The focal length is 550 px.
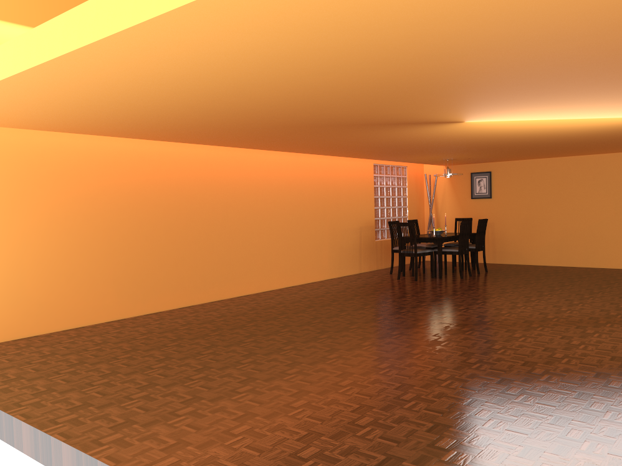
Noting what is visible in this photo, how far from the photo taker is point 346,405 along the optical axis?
9.47ft

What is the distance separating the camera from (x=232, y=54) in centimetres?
240

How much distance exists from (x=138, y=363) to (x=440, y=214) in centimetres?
720

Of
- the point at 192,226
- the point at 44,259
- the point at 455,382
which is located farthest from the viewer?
the point at 192,226

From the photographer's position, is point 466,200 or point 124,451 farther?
point 466,200

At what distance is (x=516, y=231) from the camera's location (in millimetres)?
9098

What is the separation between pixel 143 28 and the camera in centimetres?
203

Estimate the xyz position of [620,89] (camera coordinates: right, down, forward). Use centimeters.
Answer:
(192, -89, 343)

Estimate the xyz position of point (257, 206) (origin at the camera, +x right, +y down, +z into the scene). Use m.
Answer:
(-0.67, -0.33, 6.84)

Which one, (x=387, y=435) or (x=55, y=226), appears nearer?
(x=387, y=435)

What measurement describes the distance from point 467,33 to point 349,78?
2.74 feet

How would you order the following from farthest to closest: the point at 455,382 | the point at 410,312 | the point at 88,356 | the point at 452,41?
the point at 410,312, the point at 88,356, the point at 455,382, the point at 452,41

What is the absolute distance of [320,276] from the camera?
7811 millimetres

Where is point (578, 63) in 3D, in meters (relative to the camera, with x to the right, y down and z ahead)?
(1.32, -0.84, 2.73)

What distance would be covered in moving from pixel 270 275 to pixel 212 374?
11.7 feet

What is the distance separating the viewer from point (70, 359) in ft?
13.0

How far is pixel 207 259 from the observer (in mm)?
6243

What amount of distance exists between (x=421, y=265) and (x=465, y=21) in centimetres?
751

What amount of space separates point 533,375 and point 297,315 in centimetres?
253

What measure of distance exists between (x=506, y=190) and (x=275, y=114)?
6269 millimetres

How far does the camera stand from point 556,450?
2286mm

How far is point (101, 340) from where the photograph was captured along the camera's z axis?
4532 mm

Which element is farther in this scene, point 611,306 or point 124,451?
point 611,306
